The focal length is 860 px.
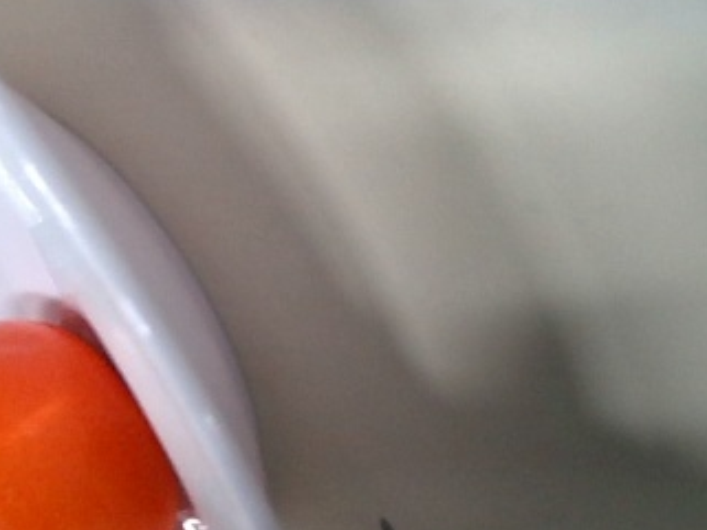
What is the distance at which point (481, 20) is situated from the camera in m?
0.086

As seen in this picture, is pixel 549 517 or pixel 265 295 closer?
pixel 549 517

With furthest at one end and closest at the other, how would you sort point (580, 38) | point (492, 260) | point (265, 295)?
1. point (265, 295)
2. point (492, 260)
3. point (580, 38)

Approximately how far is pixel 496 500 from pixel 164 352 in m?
0.055

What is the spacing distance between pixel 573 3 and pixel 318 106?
0.039 m

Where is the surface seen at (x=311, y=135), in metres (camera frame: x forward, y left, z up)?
(0.112, 0.006, 0.017)

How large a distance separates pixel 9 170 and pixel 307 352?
61 mm

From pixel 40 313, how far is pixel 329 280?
106mm

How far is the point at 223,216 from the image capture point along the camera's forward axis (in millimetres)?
137

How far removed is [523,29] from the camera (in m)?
0.083

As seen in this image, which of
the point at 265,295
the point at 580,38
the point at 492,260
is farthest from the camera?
the point at 265,295

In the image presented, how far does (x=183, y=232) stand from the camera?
0.488 feet

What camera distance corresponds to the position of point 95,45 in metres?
0.139

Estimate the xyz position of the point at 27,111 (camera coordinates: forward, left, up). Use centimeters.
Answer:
(16.5, 6.4, 3.0)

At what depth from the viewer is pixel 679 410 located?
9.2 centimetres

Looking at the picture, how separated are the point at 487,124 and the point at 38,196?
0.049 metres

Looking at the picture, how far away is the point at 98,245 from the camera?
3.65 inches

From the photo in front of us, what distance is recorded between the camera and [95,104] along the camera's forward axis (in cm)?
14.9

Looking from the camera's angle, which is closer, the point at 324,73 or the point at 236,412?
the point at 324,73

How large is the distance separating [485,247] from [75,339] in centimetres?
12.0

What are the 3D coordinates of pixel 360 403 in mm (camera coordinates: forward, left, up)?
(136, -1, -22)

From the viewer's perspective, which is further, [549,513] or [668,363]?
[549,513]

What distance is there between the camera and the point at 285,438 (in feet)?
0.526
